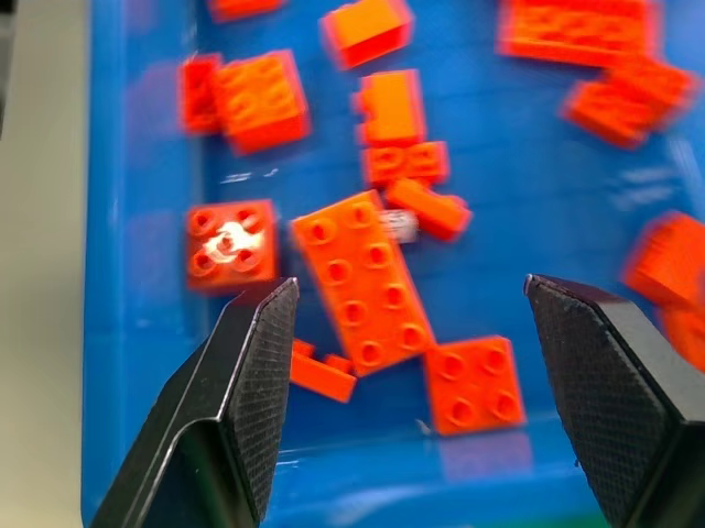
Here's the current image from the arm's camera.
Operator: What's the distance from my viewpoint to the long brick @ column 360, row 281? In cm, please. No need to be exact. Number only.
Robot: 15
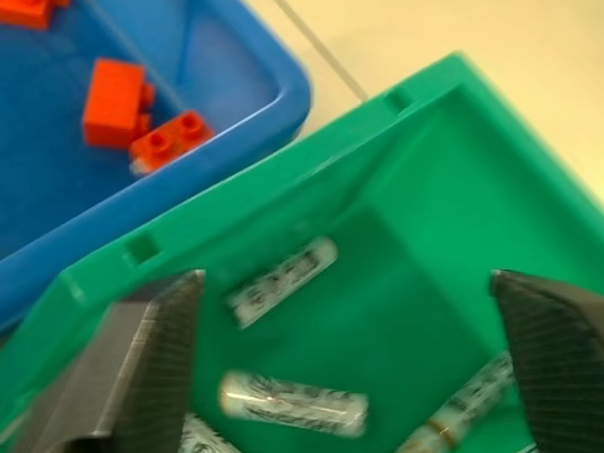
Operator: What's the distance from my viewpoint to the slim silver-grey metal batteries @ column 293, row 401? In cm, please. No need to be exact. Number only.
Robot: 19
